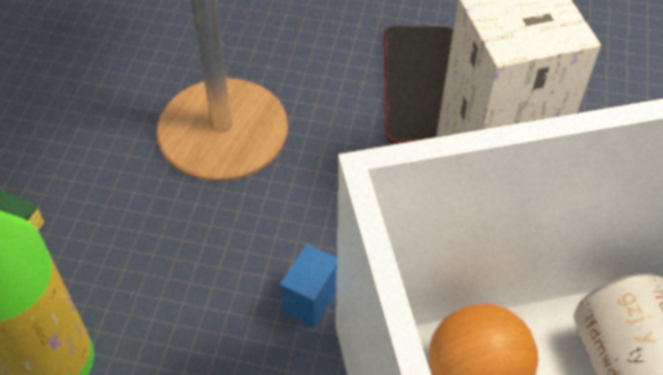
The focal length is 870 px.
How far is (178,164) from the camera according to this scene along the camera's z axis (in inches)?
30.41

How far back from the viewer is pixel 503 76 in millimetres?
590

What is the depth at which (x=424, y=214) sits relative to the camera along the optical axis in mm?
558

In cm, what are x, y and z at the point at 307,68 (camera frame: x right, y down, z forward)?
(-2.4, -11.8, 85.3)

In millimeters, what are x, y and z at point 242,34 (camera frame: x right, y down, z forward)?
(-90, -156, 880)

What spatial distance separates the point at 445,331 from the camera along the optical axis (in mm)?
614

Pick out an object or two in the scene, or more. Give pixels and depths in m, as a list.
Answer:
- phone (414, 81): 0.832 m

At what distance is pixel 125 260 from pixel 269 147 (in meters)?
0.162

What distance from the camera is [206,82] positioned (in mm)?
743

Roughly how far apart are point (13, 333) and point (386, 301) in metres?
0.260

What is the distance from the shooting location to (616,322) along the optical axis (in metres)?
0.616

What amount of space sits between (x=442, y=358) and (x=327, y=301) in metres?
0.118

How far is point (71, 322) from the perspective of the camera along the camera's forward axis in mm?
612

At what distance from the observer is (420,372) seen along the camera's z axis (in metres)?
0.431
